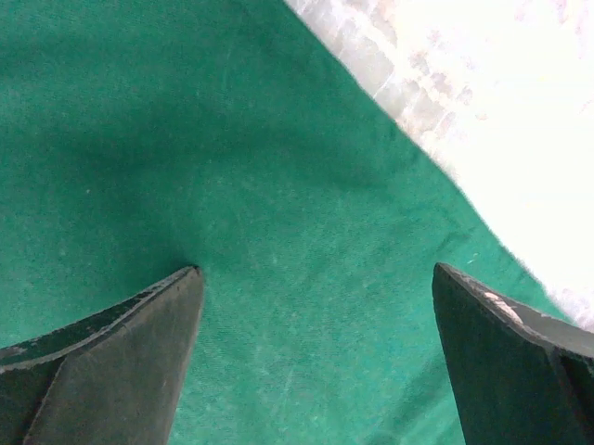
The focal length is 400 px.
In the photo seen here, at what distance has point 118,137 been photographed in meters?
0.13

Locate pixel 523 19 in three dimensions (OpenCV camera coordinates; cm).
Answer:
(10.0, -9.0, 17.0)

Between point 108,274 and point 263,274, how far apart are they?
2.18 inches

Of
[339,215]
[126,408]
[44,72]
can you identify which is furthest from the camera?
[339,215]

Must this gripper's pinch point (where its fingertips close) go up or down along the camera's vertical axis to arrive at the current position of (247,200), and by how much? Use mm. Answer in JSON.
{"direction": "up", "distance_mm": 27}

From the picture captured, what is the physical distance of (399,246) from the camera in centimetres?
18.1

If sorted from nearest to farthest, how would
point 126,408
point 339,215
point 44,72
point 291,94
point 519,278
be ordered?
point 126,408
point 44,72
point 291,94
point 339,215
point 519,278

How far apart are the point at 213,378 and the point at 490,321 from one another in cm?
11.7

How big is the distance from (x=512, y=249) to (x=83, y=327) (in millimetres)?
206

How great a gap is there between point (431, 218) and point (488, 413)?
3.99 inches

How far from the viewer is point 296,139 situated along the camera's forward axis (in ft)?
0.49

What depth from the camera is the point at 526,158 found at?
0.20 m

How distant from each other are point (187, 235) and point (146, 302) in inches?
1.74

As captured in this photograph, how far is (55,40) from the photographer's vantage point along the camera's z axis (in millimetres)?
118

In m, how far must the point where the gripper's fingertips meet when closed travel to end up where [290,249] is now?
0.02

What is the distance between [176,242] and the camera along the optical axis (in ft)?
0.48

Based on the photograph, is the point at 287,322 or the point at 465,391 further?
the point at 287,322

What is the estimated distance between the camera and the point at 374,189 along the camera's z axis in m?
0.17

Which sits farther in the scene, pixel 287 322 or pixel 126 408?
pixel 287 322

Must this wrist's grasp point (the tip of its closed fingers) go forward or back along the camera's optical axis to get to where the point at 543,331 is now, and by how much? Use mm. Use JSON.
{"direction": "back", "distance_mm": 68}

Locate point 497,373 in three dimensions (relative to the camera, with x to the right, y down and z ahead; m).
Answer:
(0.047, 0.036, 0.091)

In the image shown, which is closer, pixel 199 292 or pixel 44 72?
pixel 44 72

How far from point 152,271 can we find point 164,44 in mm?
77

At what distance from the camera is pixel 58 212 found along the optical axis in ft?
0.43

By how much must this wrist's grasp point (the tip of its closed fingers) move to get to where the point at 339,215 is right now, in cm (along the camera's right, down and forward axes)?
(1.1, -2.2, 1.5)

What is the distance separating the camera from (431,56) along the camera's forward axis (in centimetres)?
16.0

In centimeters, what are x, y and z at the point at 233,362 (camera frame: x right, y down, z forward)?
(-2.6, 5.8, 16.9)
